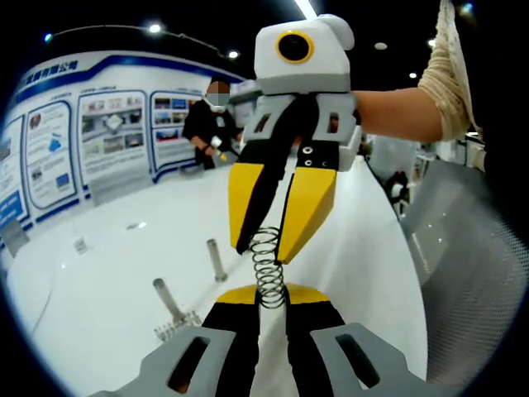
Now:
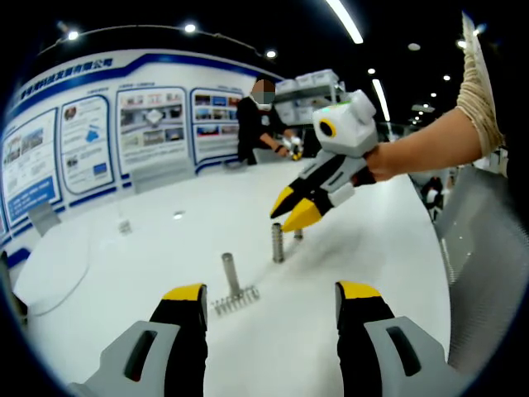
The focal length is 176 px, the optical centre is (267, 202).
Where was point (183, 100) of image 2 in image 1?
[143, 104]
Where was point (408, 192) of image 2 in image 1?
[371, 187]
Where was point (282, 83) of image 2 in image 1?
[242, 84]
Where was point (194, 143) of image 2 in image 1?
[154, 149]
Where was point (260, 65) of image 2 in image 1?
[222, 66]
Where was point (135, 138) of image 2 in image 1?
[96, 146]
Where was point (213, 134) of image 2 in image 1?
[172, 138]
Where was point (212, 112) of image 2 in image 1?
[171, 116]
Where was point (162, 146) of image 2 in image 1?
[122, 153]
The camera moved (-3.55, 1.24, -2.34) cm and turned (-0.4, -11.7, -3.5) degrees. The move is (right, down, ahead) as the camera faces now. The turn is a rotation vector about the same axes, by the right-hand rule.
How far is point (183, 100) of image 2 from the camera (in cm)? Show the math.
Match in image 1: (143, 104)
Lens distortion: too large to triangulate
Estimated depth ≈ 181.6 cm
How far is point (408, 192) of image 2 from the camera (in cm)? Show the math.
Match in image 1: (371, 187)
Lens distortion: too large to triangulate
Estimated depth ≈ 50.0 cm
